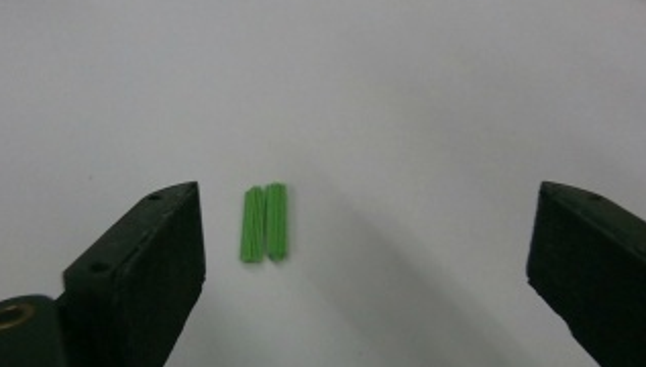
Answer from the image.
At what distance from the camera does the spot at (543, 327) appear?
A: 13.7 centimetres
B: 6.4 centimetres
A
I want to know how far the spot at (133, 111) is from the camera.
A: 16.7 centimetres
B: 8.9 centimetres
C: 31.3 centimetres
A
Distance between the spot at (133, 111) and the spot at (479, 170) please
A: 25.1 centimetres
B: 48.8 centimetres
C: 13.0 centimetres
C
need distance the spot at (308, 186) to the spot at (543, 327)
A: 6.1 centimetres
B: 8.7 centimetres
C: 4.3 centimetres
B
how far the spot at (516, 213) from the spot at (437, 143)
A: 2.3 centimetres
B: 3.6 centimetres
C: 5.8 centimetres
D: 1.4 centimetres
B
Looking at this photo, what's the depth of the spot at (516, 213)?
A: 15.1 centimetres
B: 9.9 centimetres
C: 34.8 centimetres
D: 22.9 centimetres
A
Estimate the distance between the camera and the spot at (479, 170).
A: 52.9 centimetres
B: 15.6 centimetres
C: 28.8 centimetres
B
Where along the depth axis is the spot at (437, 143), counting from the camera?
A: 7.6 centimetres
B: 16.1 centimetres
B
